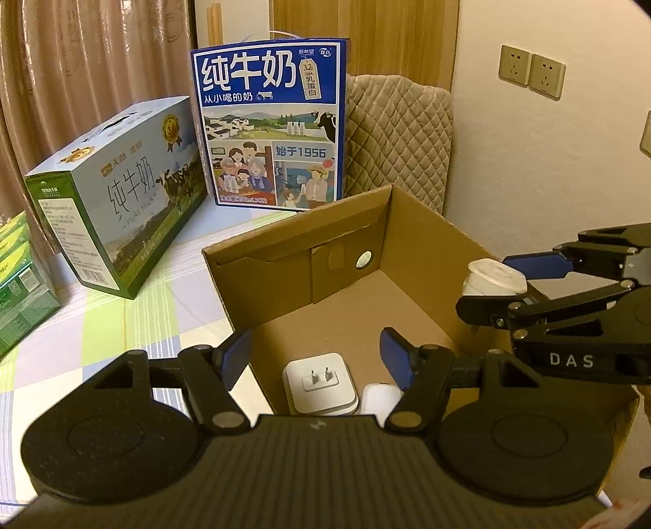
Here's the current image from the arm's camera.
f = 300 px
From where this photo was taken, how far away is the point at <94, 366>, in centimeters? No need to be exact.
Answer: 28
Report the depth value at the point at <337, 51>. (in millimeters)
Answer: 323
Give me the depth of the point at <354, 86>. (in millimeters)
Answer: 505
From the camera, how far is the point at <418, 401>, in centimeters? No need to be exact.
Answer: 7
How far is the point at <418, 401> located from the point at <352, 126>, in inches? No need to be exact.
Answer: 22
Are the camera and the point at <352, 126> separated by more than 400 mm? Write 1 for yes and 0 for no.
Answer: 1
